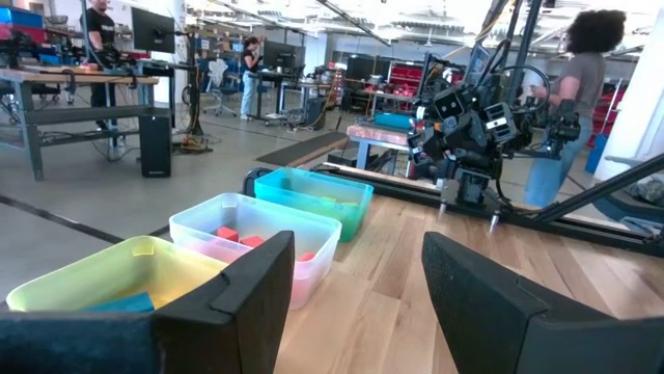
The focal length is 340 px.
[request] Need depth of point (497,151) from the camera.
A: 0.4 m B: 0.7 m C: 0.2 m D: 0.1 m
[reply] B: 0.7 m
[request] How far off is point (478,137) from whoever took this picture?
A: 0.4 m B: 0.3 m C: 0.6 m D: 0.9 m
[reply] C: 0.6 m
[request] So is point (417,29) further from the camera than 2 m, would you say?
A: No B: Yes
[reply] B: Yes
[request] Quick one: depth of point (636,151)?
A: 4.6 m B: 3.0 m
[reply] B: 3.0 m
[request] ok so point (384,22) and point (108,91), which one is further away from the camera in this shot
A: point (108,91) B: point (384,22)
[reply] B: point (384,22)
[request] What's the distance to point (370,19) from the camera position?
A: 3.1 m B: 6.4 m C: 4.5 m
[reply] C: 4.5 m
[request] Report the point-to-point distance between point (478,137) and point (636,151).
A: 1.2 m B: 3.4 m C: 2.0 m D: 0.7 m
[reply] B: 3.4 m
